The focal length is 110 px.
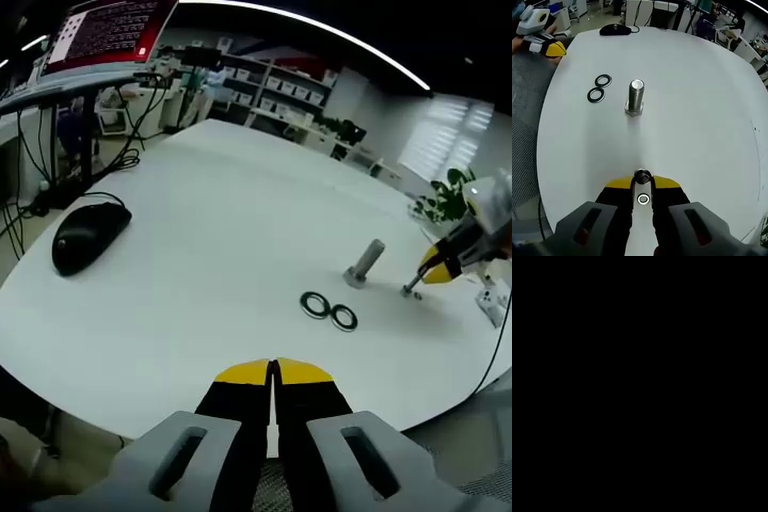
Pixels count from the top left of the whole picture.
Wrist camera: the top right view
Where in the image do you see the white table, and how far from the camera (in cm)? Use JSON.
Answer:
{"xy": [701, 106], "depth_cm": 21.3}

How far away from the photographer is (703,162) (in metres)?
0.175

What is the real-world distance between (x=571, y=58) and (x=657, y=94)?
27.1cm

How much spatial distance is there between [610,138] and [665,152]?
0.090 metres

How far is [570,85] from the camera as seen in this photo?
0.201 metres

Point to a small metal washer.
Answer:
(642, 176)

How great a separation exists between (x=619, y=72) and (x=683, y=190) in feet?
0.861

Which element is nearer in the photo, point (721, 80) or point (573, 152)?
point (573, 152)

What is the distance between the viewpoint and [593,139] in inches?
6.72

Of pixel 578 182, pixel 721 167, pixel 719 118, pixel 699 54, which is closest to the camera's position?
pixel 578 182

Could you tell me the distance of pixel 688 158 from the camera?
175mm

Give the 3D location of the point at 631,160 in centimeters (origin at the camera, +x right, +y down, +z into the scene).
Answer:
(-1.3, 4.9, 16.7)

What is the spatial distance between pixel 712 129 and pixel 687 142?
7.2cm

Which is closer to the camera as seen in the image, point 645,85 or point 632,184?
point 632,184

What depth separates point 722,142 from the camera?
0.192 metres

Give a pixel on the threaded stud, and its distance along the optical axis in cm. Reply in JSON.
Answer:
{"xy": [636, 97], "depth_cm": 14.6}

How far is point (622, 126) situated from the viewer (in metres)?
0.182

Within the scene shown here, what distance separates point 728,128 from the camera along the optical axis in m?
0.206

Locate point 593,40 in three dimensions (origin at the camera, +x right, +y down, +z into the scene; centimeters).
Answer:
(-15.4, -29.4, 27.0)

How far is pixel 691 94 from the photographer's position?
221 mm
